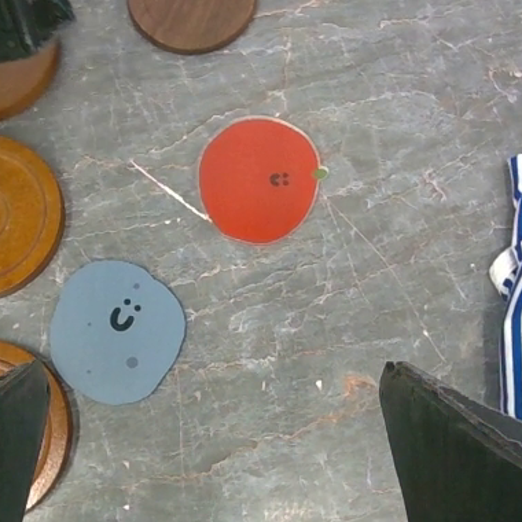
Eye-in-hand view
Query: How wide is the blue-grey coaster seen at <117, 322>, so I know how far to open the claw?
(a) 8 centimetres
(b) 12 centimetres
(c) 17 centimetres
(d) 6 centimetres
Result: a
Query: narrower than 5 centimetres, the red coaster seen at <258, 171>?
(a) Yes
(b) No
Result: b
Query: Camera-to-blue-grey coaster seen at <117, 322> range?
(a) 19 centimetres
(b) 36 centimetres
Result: b
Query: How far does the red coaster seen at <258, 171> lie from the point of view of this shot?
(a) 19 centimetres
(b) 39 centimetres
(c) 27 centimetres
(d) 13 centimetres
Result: b
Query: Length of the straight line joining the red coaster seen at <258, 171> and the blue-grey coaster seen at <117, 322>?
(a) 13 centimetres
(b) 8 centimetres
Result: a
